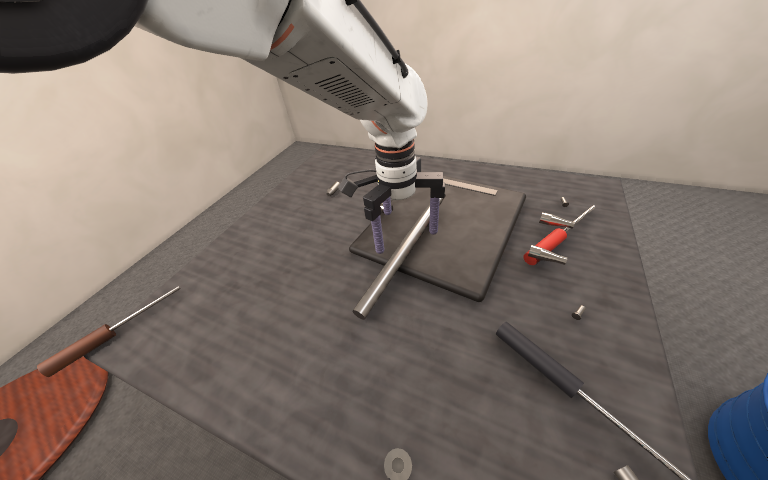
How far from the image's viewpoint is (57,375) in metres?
1.311

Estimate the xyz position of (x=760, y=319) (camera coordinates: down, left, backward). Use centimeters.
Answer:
(34.1, -161.6, -125.9)

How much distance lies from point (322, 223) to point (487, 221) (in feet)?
1.388

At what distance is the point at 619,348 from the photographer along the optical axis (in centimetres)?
48.2

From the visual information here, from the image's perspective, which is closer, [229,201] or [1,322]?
[1,322]

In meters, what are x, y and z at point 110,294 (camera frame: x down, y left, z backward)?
(0.317, 1.590, -1.706)

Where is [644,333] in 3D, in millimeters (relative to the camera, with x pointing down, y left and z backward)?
(158, -441, -497)

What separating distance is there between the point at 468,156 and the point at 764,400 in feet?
6.563

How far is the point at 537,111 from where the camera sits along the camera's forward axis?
79.09 inches

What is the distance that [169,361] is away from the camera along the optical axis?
0.538 meters

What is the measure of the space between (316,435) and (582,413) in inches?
15.20

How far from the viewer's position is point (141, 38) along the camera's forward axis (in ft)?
5.492

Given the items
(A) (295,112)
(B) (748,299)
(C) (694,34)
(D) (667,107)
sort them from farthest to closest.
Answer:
(A) (295,112)
(D) (667,107)
(C) (694,34)
(B) (748,299)

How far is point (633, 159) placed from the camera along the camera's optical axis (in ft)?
6.485

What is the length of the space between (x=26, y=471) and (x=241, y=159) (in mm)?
2068

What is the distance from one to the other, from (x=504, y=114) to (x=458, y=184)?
1.622 meters

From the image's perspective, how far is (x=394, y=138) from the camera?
0.427 m

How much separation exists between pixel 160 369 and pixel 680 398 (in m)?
1.624

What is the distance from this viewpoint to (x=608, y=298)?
550 mm

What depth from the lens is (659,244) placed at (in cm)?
160.8

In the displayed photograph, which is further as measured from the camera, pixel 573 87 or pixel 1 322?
pixel 573 87

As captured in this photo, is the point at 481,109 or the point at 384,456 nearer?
the point at 384,456

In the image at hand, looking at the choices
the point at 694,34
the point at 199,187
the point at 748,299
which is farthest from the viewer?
the point at 199,187
